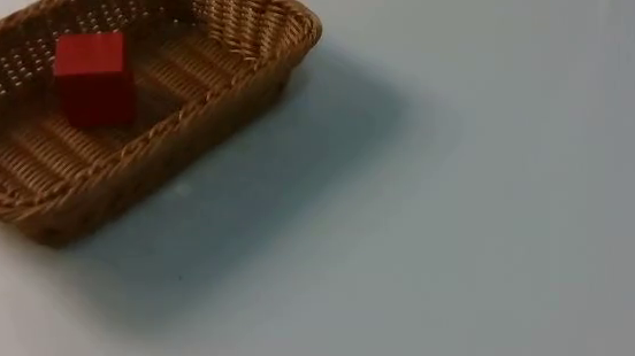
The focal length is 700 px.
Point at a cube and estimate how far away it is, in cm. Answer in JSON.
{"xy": [92, 78], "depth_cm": 52.4}
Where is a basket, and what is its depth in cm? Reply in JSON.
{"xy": [171, 128], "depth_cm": 48.3}
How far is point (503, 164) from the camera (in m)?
0.546
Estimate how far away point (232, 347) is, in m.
0.440
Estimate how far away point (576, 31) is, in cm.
66.1
